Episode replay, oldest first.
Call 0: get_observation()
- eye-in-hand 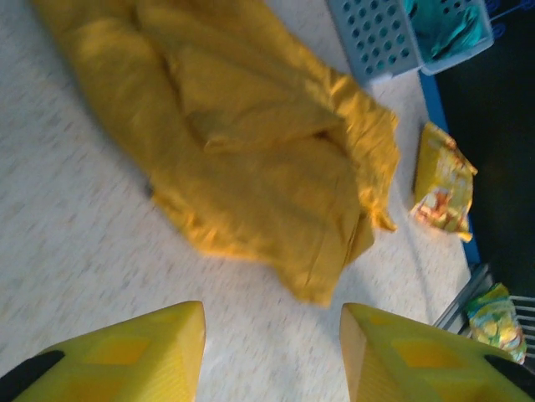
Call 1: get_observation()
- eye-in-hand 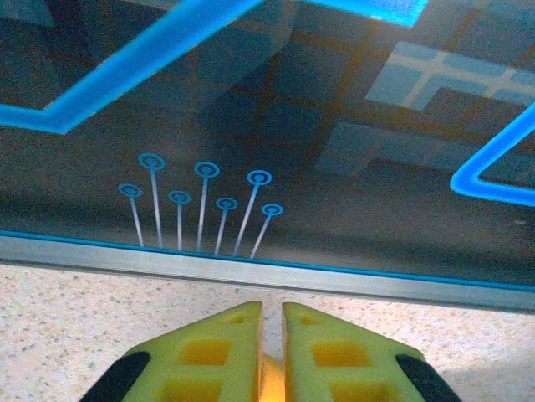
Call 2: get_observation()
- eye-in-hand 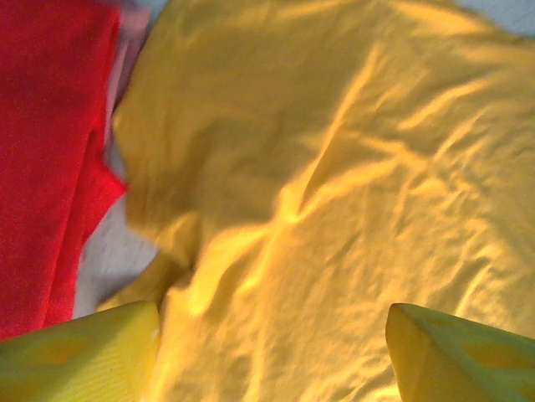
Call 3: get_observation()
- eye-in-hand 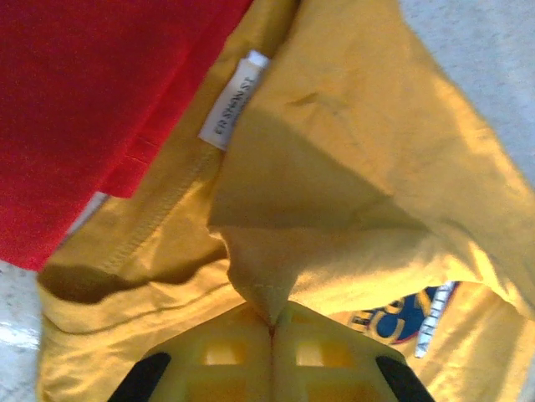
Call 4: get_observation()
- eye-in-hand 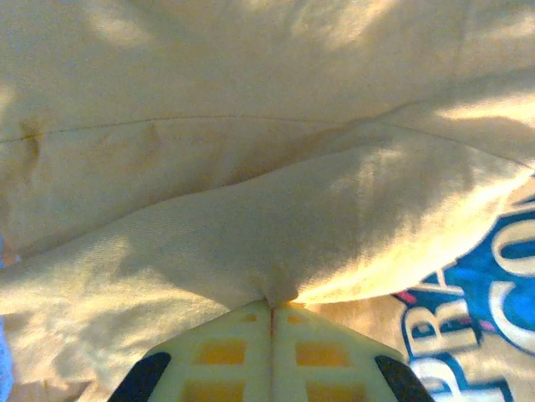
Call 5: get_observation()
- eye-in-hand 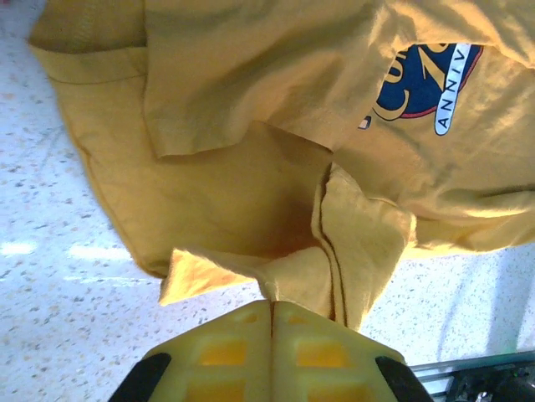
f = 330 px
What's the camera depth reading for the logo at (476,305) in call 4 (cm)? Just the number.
11.0

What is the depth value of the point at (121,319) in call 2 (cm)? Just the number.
7.8

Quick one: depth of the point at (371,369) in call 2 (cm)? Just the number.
29.0

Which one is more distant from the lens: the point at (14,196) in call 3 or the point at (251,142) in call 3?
point at (251,142) in call 3

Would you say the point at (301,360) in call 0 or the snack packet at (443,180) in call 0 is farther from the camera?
snack packet at (443,180) in call 0

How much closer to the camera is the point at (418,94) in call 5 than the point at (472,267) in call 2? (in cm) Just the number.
5.5

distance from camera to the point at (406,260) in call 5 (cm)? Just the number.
32.2

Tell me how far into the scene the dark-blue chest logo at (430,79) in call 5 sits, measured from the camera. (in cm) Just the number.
27.3

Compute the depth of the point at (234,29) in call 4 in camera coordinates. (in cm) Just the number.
12.1

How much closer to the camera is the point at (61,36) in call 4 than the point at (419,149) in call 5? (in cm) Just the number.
16.6

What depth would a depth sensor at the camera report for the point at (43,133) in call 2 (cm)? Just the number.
17.4

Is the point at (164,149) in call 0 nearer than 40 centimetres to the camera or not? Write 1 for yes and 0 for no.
1

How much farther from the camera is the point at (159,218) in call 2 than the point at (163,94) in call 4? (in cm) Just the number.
9.8

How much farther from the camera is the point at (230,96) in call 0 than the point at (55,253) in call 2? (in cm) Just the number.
6.4

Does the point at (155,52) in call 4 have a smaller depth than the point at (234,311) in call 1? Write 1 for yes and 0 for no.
0

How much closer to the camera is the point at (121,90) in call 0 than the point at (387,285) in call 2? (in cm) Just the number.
9.1

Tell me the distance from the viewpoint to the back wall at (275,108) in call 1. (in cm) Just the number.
17.6

